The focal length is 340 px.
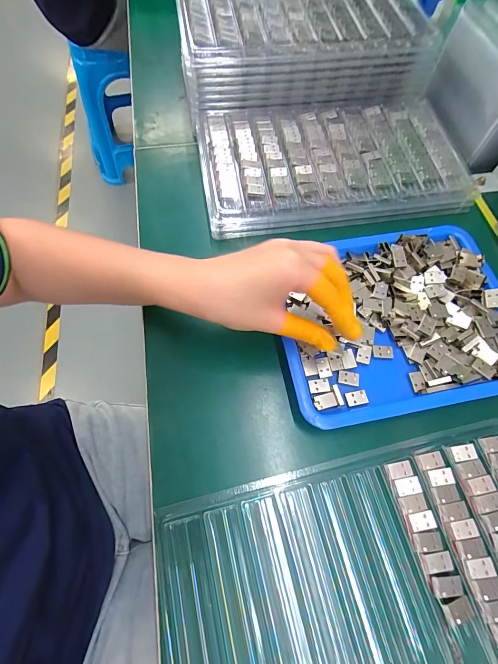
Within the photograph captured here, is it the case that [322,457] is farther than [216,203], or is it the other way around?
[216,203]

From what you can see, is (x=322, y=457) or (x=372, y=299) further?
(x=372, y=299)

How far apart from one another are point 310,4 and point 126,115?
4.637 feet

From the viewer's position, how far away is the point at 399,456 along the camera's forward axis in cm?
26.9

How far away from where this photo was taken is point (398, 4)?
407 millimetres

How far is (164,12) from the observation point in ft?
1.768

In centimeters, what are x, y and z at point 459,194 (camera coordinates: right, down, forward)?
(23.3, -15.2, 37.3)

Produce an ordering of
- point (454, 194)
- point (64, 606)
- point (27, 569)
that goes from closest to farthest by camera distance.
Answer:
1. point (27, 569)
2. point (64, 606)
3. point (454, 194)

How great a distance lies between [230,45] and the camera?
363mm

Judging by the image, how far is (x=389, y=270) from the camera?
325 mm

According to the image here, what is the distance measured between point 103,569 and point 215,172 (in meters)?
0.448

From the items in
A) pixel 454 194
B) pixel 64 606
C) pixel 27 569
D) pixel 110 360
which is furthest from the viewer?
pixel 110 360

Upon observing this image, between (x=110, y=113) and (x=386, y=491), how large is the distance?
1.896m

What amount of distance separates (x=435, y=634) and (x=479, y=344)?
0.712 ft

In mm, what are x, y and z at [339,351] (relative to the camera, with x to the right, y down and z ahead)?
(81, 18, 304)

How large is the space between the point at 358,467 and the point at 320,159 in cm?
32.2

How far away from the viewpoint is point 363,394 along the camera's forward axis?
28.8cm

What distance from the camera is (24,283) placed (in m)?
0.297

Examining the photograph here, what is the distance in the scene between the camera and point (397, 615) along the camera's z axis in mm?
232

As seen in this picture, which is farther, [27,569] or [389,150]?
[389,150]

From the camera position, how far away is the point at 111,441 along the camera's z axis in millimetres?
424

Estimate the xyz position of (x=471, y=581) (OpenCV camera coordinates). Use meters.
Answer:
(0.156, 0.175, 0.235)

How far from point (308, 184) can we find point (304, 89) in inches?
5.52
